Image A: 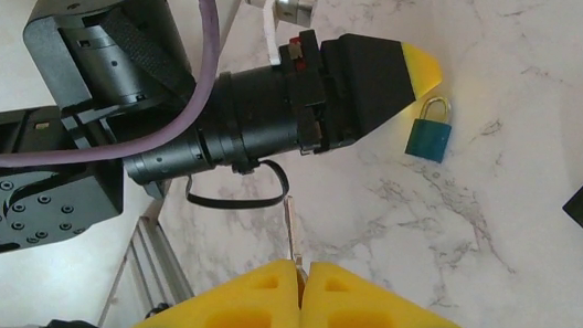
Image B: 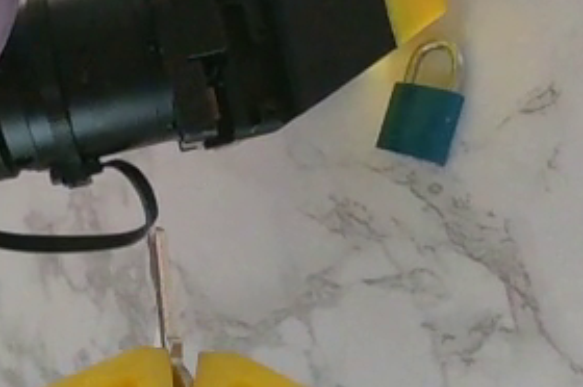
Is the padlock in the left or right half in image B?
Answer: Right.
